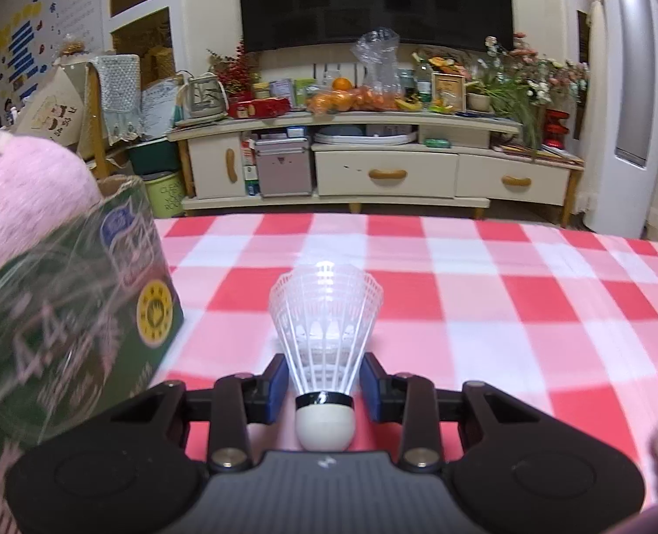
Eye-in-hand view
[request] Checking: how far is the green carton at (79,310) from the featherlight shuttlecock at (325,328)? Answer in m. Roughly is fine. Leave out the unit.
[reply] 0.10
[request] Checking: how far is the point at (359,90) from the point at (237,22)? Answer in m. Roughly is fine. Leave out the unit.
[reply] 0.66
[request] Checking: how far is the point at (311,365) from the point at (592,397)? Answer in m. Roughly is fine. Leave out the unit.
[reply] 0.15
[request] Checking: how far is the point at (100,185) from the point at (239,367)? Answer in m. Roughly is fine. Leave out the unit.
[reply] 0.13
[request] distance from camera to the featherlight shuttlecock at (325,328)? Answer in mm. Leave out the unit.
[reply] 124
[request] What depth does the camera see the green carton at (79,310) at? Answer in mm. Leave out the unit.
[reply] 98
